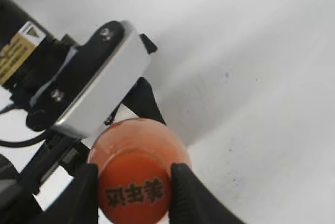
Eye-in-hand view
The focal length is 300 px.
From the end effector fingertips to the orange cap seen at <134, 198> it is 0.7cm.
